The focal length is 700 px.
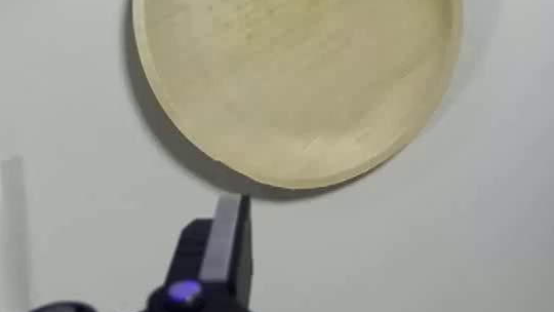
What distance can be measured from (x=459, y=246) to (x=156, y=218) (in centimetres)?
25.6

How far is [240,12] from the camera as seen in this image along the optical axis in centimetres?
52.6

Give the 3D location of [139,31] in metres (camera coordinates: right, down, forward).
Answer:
(-0.097, -0.088, 0.497)

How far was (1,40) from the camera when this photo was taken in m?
0.504

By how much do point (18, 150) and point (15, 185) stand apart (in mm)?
26

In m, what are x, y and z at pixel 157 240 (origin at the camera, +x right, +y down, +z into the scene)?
(-0.092, 0.065, 0.549)

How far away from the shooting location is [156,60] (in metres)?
0.511

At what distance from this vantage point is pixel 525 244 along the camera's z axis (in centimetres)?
61.0

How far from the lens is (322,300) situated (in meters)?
0.583

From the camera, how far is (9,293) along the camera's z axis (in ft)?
1.756

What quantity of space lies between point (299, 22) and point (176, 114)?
11.8cm

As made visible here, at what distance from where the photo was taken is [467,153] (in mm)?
585

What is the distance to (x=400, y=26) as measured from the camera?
1.804 feet

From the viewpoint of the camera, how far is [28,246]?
0.532m

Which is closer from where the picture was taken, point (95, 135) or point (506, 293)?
point (95, 135)

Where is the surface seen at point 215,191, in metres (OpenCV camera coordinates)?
(-0.047, 0.027, 0.551)

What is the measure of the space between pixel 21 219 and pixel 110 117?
99 mm

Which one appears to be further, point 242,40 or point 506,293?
point 506,293

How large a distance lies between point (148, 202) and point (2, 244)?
109 millimetres

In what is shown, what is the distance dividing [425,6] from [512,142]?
0.142 metres
